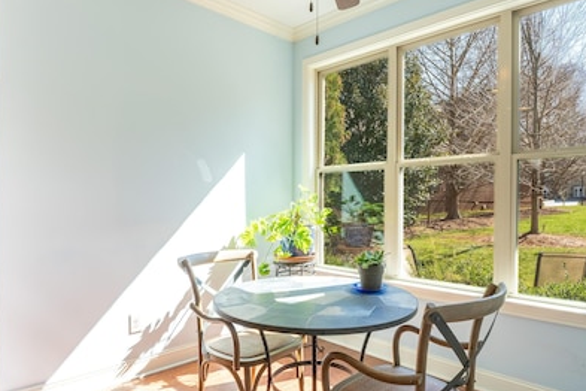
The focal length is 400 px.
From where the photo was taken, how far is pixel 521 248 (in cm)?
253

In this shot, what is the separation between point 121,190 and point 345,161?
189 centimetres

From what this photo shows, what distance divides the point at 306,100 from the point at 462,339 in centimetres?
244

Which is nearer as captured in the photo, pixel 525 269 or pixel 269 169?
pixel 525 269

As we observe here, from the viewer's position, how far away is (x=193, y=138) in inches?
124

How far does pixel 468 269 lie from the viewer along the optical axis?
9.13 ft

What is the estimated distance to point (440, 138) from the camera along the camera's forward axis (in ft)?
9.81

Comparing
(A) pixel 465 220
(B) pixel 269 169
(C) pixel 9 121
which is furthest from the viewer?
(B) pixel 269 169

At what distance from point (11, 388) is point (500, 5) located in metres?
3.77

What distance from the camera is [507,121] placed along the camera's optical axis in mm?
2563

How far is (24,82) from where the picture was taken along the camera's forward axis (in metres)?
2.39

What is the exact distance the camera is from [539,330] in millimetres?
2336

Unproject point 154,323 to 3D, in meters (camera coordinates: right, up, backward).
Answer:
(-1.00, -0.93, -2.90)

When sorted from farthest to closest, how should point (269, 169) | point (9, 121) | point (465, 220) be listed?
point (269, 169) → point (465, 220) → point (9, 121)

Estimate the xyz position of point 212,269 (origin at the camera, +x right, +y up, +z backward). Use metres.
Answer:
(-0.64, -0.60, -3.22)

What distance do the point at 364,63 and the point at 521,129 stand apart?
1.48m

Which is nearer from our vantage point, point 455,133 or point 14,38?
point 14,38

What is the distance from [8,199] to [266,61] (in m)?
2.31

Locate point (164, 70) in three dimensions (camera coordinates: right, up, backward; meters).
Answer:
(-0.93, 0.90, -2.99)

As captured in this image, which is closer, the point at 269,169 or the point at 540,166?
the point at 540,166

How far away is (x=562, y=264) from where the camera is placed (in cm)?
238

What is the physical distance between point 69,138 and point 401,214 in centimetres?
242

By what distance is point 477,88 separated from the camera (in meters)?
2.80
